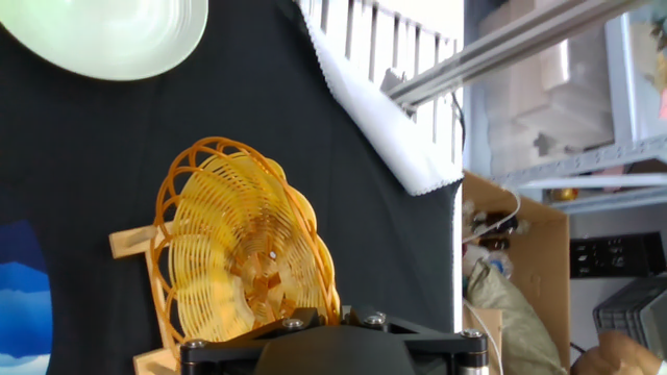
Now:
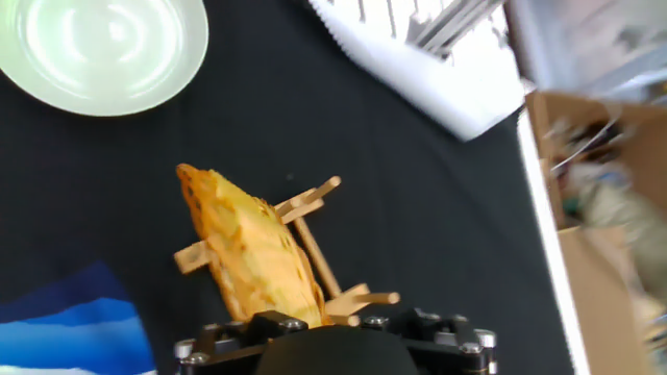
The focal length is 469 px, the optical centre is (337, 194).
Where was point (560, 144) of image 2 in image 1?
[465, 223]
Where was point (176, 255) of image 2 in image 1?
[112, 237]
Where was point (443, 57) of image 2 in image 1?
[408, 114]
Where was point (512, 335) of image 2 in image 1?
out of view
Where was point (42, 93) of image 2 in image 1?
[18, 30]
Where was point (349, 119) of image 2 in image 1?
[315, 147]
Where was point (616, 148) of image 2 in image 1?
[506, 240]
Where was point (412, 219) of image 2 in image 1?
[349, 256]
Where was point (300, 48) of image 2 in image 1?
[286, 68]
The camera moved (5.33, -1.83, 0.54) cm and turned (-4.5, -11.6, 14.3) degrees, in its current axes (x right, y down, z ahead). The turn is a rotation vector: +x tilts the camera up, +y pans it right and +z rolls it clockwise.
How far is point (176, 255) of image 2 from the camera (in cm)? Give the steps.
Same point in image 1: (112, 237)
Lens distortion: small
With the camera's turn undone = (112, 237) rotated by (4.5, 11.6, -14.3) degrees = (232, 237)
Disparity in x = 232 - 176 = 56 px
Pixels from centre = 232 - 337 = -105 px
Depth = (focal length * move right - pixels from centre * move ahead) / disparity = (469 * 5.33 - (-105) * 0.54) / 56 = (2499.77 - (-56.7)) / 56 = 2556.47 / 56 = 45.7 cm
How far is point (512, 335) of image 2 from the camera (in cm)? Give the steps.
Same point in image 1: out of view, so can't triangulate
Depth by eye ~ 56.3 cm
